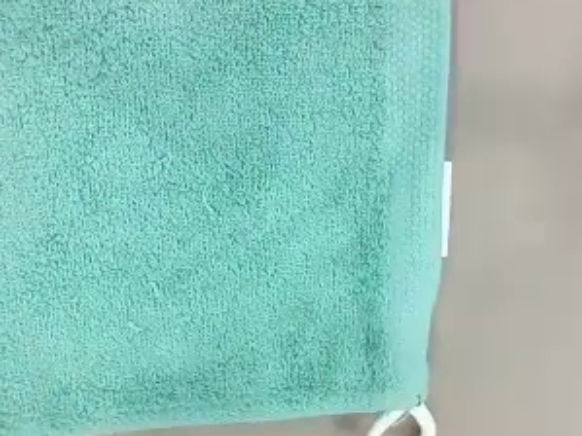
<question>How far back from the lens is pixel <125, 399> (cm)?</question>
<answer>22.5 centimetres</answer>
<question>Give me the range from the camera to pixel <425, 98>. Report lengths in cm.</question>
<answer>20.8 centimetres</answer>
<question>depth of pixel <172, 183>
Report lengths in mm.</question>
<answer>207 millimetres</answer>
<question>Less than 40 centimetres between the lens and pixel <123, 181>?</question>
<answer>yes</answer>
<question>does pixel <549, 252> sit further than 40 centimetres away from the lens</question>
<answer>no</answer>
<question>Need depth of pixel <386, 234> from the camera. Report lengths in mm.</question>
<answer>218 millimetres</answer>
